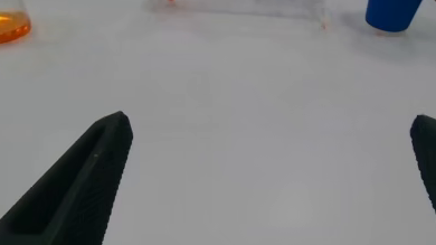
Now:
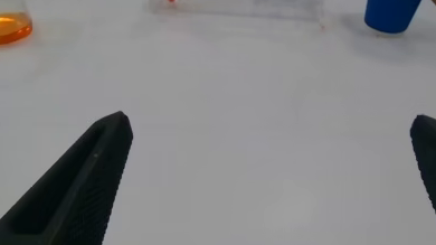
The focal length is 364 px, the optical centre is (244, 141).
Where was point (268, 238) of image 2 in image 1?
[268, 240]
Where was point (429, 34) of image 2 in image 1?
[431, 32]
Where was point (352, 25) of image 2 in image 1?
[353, 23]
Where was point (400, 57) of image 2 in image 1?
[402, 56]
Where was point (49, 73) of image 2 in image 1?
[47, 72]
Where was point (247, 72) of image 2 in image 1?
[247, 71]
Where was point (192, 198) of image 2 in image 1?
[191, 199]
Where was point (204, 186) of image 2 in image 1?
[203, 186]
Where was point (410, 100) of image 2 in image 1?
[411, 99]
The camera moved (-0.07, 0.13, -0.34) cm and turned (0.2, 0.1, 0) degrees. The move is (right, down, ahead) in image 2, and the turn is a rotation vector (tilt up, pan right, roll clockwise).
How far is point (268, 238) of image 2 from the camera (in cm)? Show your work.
In image 1: (268, 240)
Lens distortion: small
With the camera's turn undone = (268, 240) rotated by (-0.2, -0.1, 0) degrees = (267, 241)
Parallax in y = 241 − 238 = 3 px, too small to triangulate
Depth by eye ≈ 26.0 cm
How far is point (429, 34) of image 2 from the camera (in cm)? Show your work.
In image 1: (431, 32)
Lens distortion: small
With the camera's turn undone = (431, 32) rotated by (-0.2, -0.1, 0) degrees = (430, 33)
Parallax in x = 430 − 429 = 1 px, too small to triangulate
Depth by eye ≈ 50.7 cm
